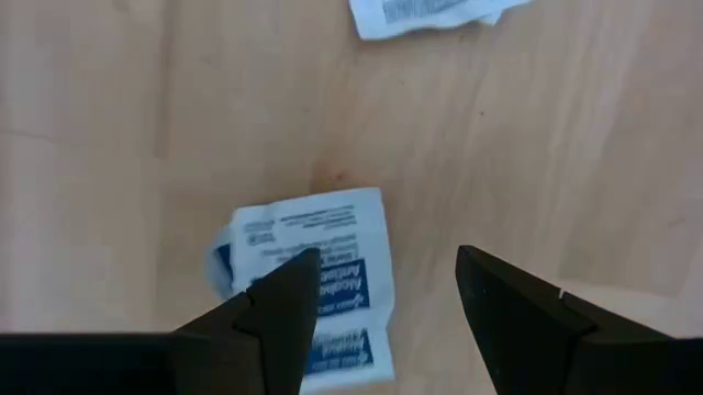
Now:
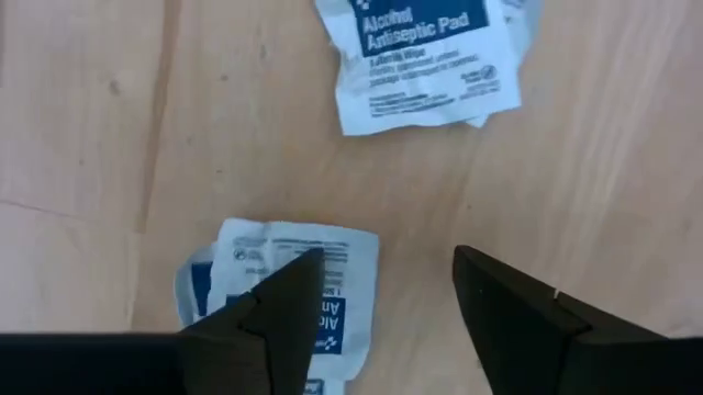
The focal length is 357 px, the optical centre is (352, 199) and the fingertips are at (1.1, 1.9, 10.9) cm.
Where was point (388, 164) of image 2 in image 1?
[403, 75]
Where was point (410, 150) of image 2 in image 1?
[425, 54]
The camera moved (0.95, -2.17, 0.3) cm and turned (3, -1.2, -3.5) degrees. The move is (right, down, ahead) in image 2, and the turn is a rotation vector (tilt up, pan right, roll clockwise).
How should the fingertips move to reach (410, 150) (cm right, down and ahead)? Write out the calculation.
Same point in image 1: (425, 54)
Lens distortion: small
Without the rotation = (425, 54) rotated by (-3, 1.2, 3.5) degrees = (439, 80)
Disparity in y = 80 - 150 = -70 px
Pixels from centre = 80 - 199 = -119 px
Depth = (focal length * move down - pixels from centre * move ahead) / disparity = (357 * (-2.17) - (-119) * 0.3) / (-70) = (-774.69 - (-35.7)) / (-70) = -738.99 / (-70) = 10.6 cm
Right of the camera = (x - centre x) * depth / focal length = (410 - 352) * 10.6 / 357 = 1.7 cm
Down from the camera = (y - centre y) * depth / focal length = (150 - 199) * 10.6 / 357 = -1.5 cm
From the fingertips = (right, down, depth) - fingertips = (1.7, -1.5, 10.6) - (1.1, 1.9, 10.9) = (0.6, -3.4, -0.3) cm
Between the fingers? no
